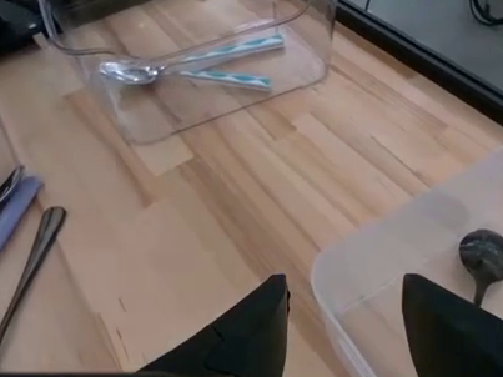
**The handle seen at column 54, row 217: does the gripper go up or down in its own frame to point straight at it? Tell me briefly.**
Move down.

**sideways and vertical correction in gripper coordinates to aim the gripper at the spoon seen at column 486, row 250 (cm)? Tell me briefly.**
Move the gripper 11.8 centimeters right and 7.1 centimeters down.

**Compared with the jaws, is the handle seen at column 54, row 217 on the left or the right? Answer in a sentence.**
In the photo, the handle seen at column 54, row 217 is found to the left of the gripper.

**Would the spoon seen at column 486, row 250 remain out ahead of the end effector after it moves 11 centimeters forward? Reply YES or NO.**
YES

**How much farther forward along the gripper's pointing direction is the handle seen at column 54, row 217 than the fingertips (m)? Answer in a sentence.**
Counting only the direction the gripper points, the handle seen at column 54, row 217 is ahead of the jaw tips by 0.226 meters.

